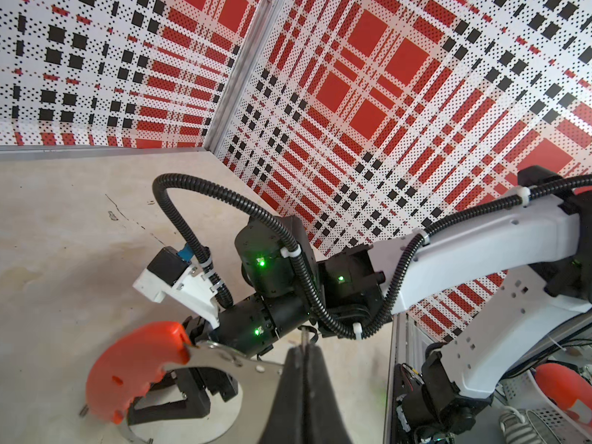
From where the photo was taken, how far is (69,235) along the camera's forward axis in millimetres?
363

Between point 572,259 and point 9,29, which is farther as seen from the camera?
point 9,29

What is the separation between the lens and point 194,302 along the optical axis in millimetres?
258

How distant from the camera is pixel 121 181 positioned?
490mm

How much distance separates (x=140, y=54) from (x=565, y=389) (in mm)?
1199

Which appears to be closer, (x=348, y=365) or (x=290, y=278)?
(x=290, y=278)

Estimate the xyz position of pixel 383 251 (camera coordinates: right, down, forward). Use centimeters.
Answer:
(10.0, 3.2, 28.1)

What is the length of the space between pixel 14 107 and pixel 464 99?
85.2cm

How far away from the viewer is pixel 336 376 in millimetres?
437

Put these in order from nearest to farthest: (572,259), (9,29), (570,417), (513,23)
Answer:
(572,259), (9,29), (513,23), (570,417)

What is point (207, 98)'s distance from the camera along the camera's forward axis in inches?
27.84

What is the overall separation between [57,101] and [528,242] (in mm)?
725

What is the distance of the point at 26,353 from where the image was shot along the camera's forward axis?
0.258m

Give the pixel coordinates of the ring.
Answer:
(229, 359)

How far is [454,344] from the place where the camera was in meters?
0.356

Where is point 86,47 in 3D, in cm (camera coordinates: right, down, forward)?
(-36.0, -28.0, 43.9)

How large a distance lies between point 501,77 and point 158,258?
69.9cm

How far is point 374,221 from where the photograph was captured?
2.270 feet
